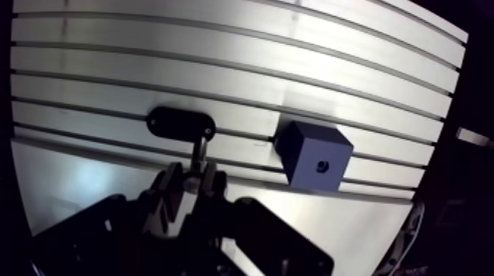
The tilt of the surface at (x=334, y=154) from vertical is 88 degrees.
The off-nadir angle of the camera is 20 degrees.
